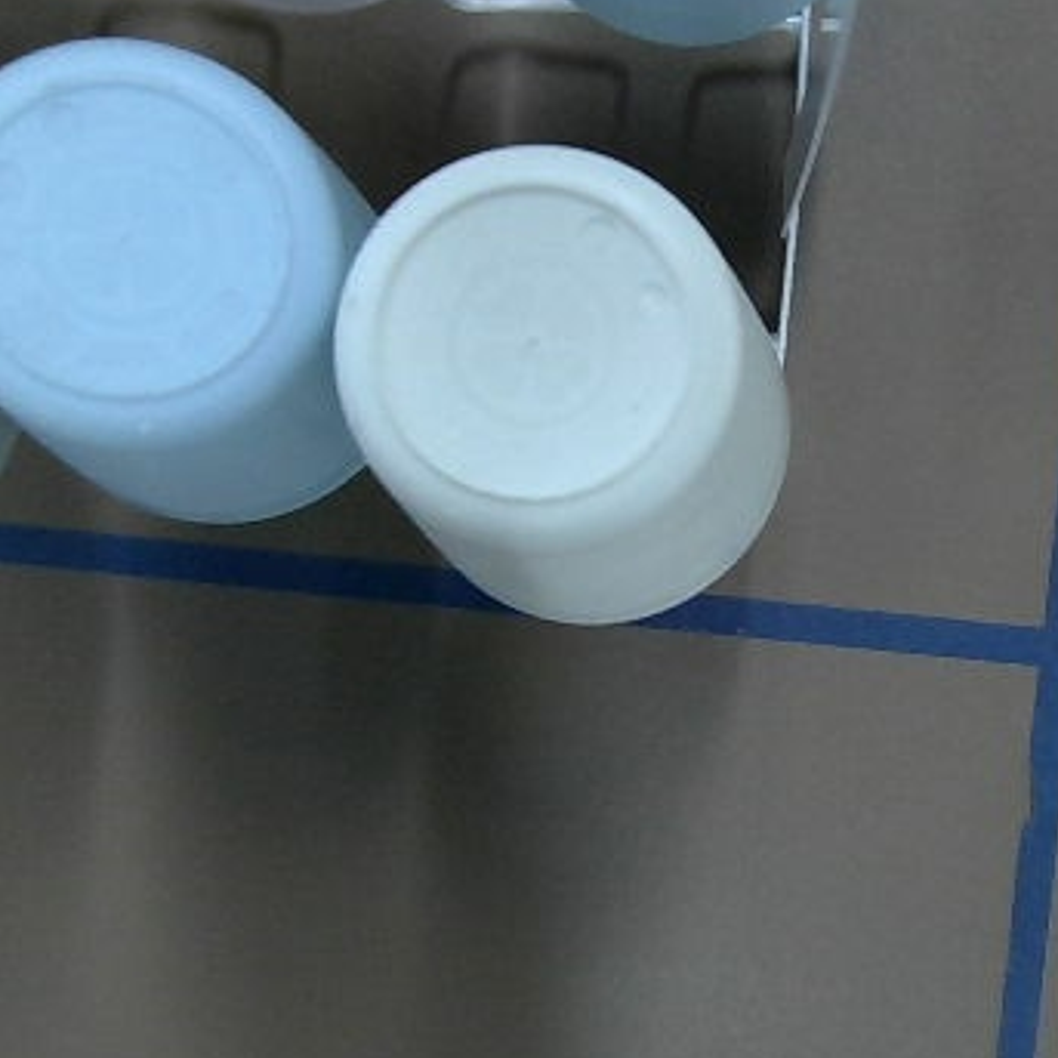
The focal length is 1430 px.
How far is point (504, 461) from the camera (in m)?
0.198
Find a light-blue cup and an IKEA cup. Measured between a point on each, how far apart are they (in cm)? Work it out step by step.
Light-blue cup: pixel (131, 235), depth ≈ 19.8 cm
IKEA cup: pixel (562, 384), depth ≈ 19.9 cm
Gap across the image ≈ 6.3 cm
Depth gap = 19.9 - 19.8 = 0.1 cm
Total distance = √(gap across the image² + depth gap²) = √(6.3² + 0.1²) = 6.3 cm
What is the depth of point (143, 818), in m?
0.356
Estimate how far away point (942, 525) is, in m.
0.362
